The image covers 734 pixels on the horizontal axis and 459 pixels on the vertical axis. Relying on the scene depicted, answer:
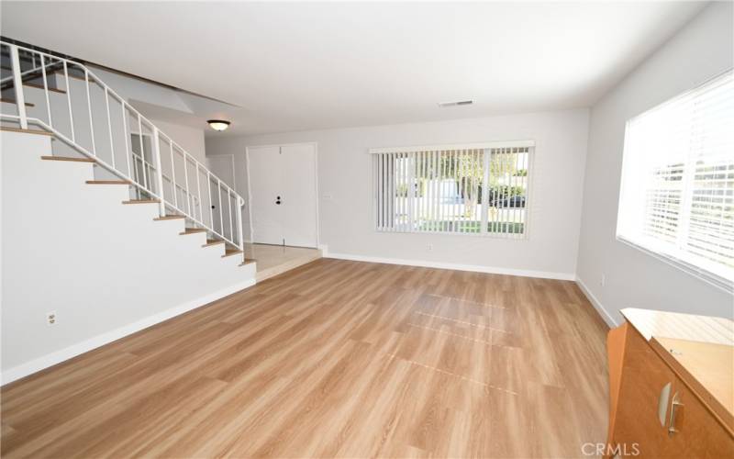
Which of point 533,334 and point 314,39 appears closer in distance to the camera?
point 314,39

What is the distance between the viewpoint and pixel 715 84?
1.77 metres

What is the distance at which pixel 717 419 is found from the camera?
79 centimetres

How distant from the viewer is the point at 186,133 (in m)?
5.52

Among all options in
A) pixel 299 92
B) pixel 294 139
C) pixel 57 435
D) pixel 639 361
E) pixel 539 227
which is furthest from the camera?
pixel 294 139

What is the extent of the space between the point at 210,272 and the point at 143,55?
230 cm

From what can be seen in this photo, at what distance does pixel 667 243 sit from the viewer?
2291mm

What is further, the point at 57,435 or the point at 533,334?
the point at 533,334

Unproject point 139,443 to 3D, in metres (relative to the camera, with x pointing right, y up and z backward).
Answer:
(-1.24, -1.17, -1.63)

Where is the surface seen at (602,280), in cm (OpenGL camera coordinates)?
(263, -57, -334)

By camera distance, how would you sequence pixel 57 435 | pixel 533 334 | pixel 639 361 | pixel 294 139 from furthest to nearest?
pixel 294 139 > pixel 533 334 > pixel 57 435 > pixel 639 361

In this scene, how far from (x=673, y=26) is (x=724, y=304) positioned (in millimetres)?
1840

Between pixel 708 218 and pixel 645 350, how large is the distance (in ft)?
4.27

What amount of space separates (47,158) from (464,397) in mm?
3530

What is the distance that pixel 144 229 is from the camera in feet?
9.69

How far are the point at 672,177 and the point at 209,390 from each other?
12.2 ft

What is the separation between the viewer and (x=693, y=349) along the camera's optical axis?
1005 mm

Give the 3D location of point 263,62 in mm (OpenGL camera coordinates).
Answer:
(-929, 1499, -2688)

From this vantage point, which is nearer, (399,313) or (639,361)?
(639,361)

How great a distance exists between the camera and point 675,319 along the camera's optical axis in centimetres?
124

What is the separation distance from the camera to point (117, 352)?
2.56 metres

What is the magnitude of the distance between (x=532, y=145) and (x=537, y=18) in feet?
9.27

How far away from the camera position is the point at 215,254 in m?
3.72
